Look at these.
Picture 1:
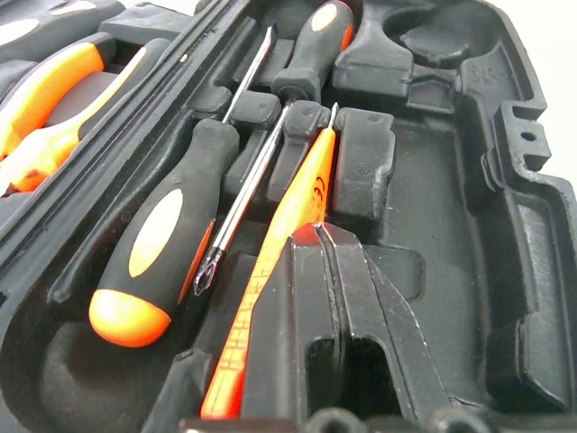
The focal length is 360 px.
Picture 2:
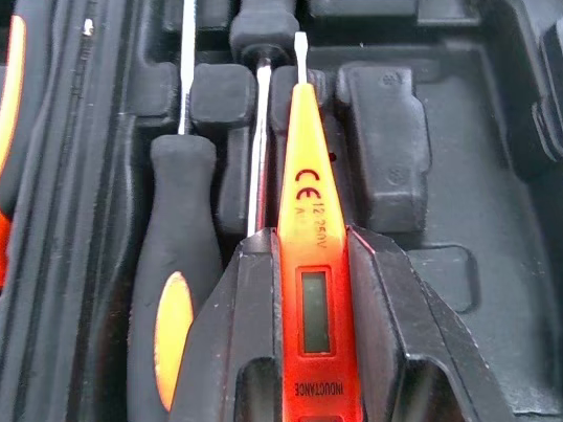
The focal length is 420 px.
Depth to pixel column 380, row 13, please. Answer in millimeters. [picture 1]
184 millimeters
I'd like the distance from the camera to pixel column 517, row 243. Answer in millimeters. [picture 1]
104 millimeters
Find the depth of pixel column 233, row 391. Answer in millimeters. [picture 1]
78 millimeters
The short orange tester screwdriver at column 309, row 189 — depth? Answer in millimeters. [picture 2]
97 millimeters
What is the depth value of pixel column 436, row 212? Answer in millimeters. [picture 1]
130 millimeters
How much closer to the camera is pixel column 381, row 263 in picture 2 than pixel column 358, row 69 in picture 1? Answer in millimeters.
80 millimeters
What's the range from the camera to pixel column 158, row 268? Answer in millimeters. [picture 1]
94 millimeters
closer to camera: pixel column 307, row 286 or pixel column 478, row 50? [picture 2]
pixel column 307, row 286
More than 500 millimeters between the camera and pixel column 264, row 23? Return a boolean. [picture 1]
false
